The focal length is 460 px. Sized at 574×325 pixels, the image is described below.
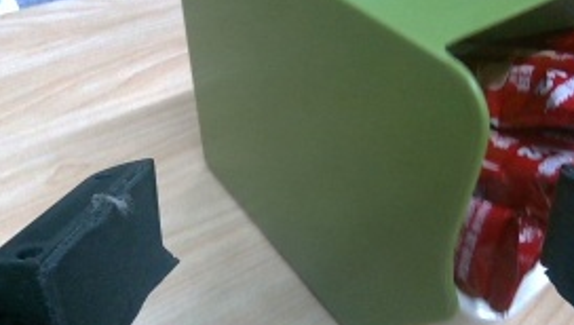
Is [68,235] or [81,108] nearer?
[68,235]

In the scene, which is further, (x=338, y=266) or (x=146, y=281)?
(x=338, y=266)

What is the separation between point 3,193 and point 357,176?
0.19 m

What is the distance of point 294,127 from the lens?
14.6 centimetres

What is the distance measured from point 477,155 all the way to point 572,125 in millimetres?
77

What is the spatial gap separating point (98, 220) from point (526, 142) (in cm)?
13.8

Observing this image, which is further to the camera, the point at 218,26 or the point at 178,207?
the point at 178,207

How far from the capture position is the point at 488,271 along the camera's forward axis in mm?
119

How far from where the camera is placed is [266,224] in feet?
0.67

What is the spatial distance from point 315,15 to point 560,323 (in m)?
0.17

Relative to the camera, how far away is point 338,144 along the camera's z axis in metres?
0.13

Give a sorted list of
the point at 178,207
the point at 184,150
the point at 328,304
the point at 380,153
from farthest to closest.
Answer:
1. the point at 184,150
2. the point at 178,207
3. the point at 328,304
4. the point at 380,153

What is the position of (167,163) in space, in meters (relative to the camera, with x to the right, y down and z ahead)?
(-0.063, 0.001, 0.247)

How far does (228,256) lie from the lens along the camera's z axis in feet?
0.68

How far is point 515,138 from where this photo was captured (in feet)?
0.51

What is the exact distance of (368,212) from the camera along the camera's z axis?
130 millimetres

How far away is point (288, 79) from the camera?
138 mm

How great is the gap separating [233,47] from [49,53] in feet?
0.70

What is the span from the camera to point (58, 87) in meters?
0.29

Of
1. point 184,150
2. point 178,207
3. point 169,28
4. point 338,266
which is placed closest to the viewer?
point 338,266

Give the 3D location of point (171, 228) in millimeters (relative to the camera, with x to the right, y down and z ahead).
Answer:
(-54, 31, 217)

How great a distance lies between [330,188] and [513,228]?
0.176 ft

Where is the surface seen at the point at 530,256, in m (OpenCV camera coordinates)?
(0.066, 0.025, 0.119)
